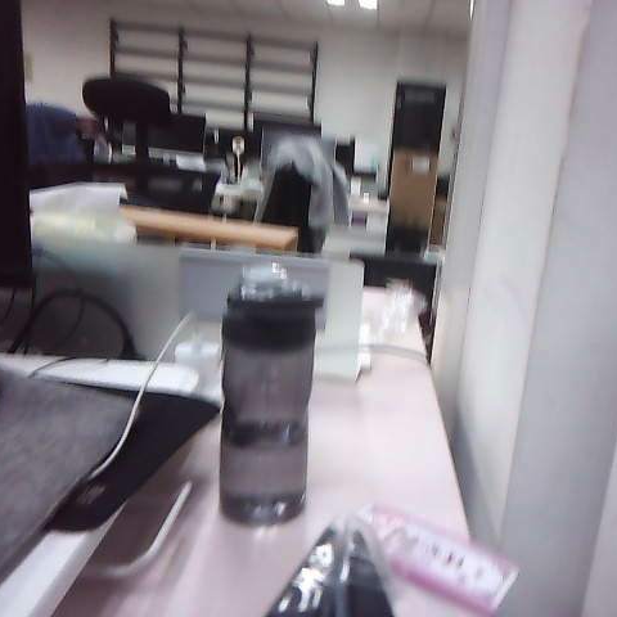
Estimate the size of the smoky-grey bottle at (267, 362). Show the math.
Real size ≈ 20.6 cm
Edges: (253, 522), (277, 263)
Size in the image = √((277 - 253)² + (522 - 263)²) = 260 px
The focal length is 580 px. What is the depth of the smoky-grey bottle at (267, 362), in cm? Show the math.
Depth = focal length · real size / size in the image = 580 · 20.6 / 260 = 46.0 cm
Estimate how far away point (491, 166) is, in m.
0.690
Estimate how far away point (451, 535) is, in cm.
46.6
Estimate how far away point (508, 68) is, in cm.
64.7
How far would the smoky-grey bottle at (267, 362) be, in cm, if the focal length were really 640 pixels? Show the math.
Depth = focal length · real size / size in the image = 640 · 20.6 / 260 = 50.7 cm
